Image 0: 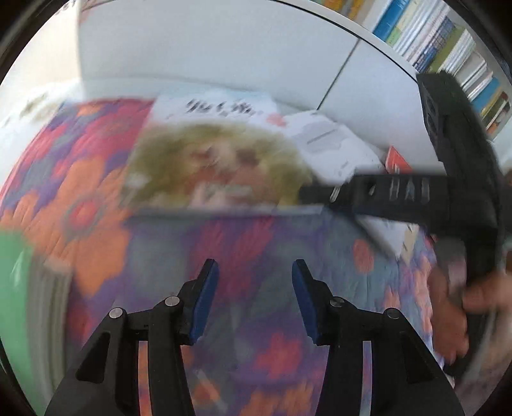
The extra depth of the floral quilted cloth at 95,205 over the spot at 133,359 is 7 cm.
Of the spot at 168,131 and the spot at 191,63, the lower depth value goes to the spot at 168,131.
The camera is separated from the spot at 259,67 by 25 cm.
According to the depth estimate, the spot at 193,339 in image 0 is 6 cm from the camera.
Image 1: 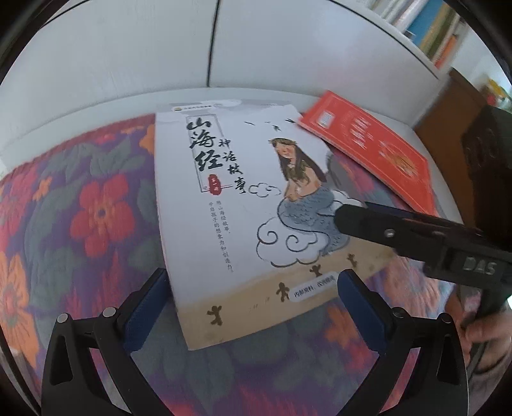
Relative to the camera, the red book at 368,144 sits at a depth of 22 cm.
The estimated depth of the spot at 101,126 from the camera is 17 cm.
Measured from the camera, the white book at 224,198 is 14 cm away.
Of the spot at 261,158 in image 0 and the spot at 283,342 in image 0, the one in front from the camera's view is the spot at 283,342 in image 0.
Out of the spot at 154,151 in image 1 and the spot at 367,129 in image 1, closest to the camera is the spot at 154,151 in image 1.
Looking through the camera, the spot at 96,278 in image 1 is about 10 cm away.
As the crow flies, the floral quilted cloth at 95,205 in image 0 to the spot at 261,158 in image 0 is 15 cm.
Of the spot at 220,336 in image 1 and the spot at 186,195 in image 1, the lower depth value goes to the spot at 220,336 in image 1.
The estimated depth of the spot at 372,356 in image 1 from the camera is 11 cm.
